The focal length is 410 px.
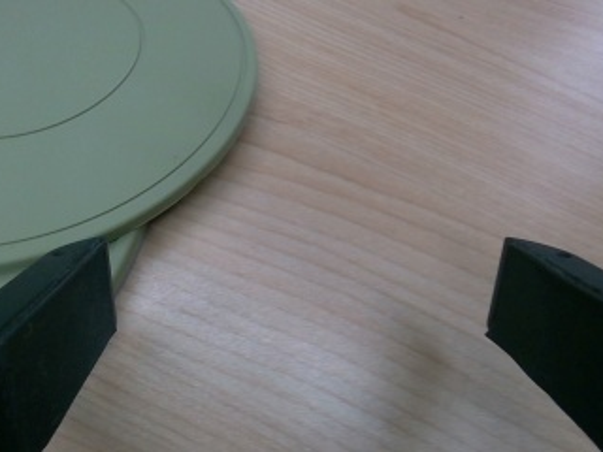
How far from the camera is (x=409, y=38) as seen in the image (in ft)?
0.595

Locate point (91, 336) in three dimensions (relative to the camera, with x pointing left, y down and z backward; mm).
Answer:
(39, 20, -72)

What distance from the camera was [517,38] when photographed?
19.2 centimetres

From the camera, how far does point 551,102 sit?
6.86 inches

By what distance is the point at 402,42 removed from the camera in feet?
0.588

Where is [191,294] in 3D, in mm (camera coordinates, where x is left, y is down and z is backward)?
(31, 19, -113)

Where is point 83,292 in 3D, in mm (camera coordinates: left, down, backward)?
(39, 12, -70)

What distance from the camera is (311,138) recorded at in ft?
0.478

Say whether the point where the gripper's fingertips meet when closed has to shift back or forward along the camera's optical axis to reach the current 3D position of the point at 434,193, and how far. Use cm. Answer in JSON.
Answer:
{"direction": "forward", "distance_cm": 3.0}

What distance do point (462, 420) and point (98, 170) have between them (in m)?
0.120

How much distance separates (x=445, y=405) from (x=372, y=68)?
12.5 cm

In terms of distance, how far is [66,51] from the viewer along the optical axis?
12.1cm

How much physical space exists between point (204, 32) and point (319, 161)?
0.205ft

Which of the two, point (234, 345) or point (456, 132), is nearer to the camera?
point (234, 345)

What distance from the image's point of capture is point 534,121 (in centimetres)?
16.7

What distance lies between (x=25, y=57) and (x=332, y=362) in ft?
0.416

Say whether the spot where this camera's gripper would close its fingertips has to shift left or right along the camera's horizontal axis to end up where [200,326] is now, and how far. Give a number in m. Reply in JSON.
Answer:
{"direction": "left", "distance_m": 0.026}

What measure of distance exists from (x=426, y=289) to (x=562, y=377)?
0.171 feet

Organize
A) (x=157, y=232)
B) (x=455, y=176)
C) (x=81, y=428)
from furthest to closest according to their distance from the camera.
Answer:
(x=455, y=176), (x=157, y=232), (x=81, y=428)

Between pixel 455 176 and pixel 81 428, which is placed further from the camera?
pixel 455 176

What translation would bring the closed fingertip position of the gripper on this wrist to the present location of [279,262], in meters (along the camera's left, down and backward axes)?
(0.005, 0.005, -0.009)

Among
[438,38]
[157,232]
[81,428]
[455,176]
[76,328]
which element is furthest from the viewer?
[438,38]

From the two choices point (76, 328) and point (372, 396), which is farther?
point (372, 396)

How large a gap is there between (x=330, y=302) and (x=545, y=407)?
0.207ft

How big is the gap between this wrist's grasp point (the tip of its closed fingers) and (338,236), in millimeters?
21

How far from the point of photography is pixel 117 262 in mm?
94

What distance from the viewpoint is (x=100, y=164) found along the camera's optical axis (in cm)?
11.4
